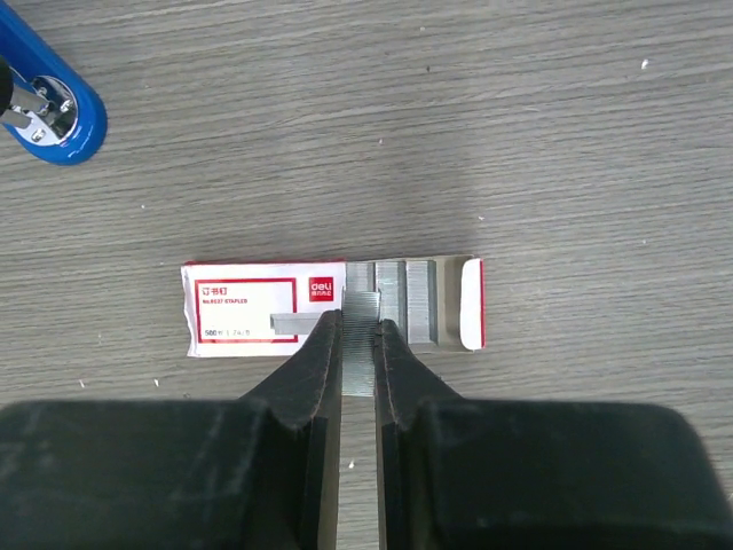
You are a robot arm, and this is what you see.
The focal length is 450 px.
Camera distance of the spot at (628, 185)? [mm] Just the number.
187
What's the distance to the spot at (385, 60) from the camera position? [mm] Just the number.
186
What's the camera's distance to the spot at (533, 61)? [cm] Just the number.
18.4
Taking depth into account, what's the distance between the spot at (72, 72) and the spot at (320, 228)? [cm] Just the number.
12.2
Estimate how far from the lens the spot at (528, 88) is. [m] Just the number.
0.185
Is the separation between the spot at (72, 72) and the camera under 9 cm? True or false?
False
